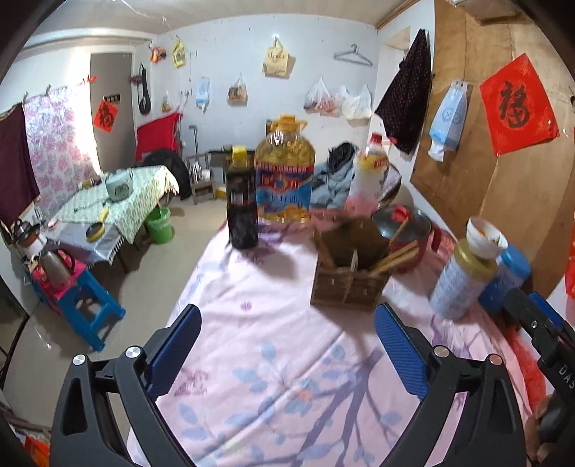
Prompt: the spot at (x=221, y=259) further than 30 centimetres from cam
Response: yes

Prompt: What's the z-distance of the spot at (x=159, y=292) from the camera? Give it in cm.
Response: 132.5 centimetres

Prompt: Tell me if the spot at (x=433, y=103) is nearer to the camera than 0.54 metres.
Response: no

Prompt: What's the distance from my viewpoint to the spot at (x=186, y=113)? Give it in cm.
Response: 217.0 centimetres

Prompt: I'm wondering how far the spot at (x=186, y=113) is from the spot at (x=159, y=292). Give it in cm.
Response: 216.2 centimetres

